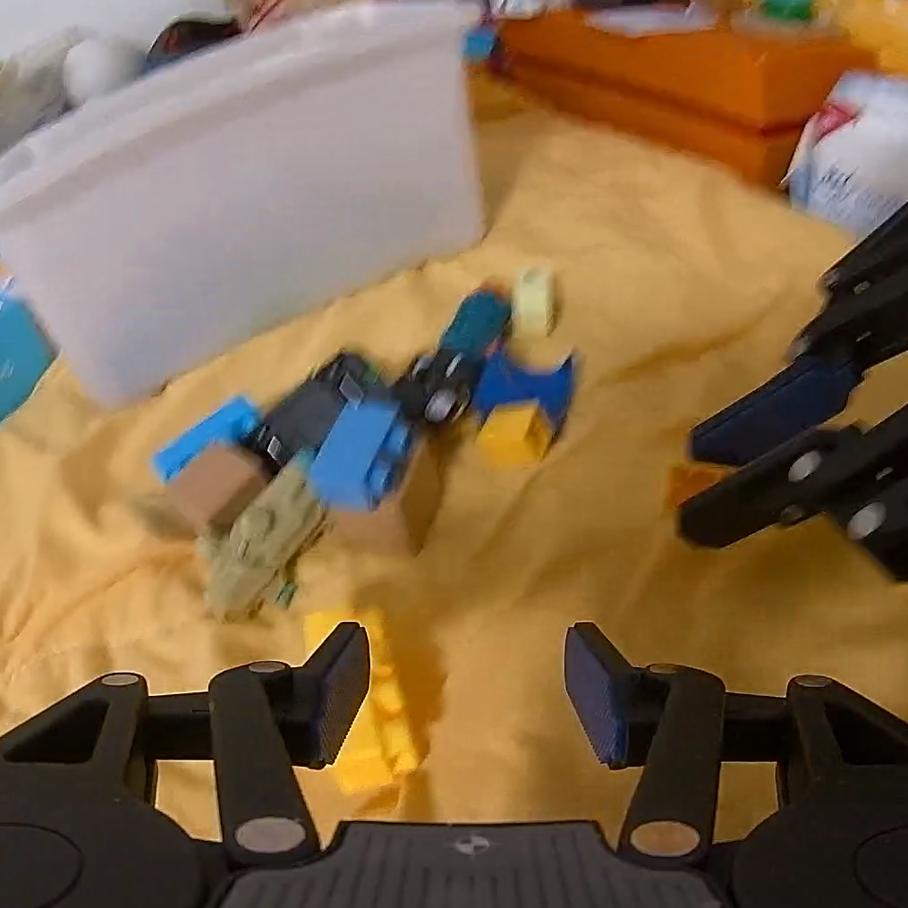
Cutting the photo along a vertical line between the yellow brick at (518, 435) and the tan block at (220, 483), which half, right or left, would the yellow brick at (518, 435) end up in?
right

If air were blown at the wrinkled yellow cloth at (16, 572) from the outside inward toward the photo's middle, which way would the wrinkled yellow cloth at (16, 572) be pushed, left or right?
right

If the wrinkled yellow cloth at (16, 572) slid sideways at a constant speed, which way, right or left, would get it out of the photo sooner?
left

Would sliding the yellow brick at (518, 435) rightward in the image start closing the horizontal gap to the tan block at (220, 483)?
no

